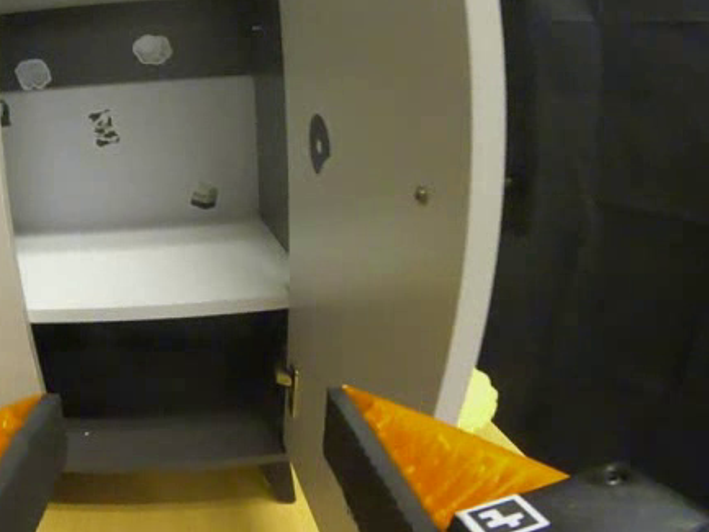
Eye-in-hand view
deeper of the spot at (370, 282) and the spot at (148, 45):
the spot at (148, 45)
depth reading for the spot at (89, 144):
58.7 centimetres
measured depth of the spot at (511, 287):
90.9 centimetres
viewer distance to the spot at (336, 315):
32.9 centimetres
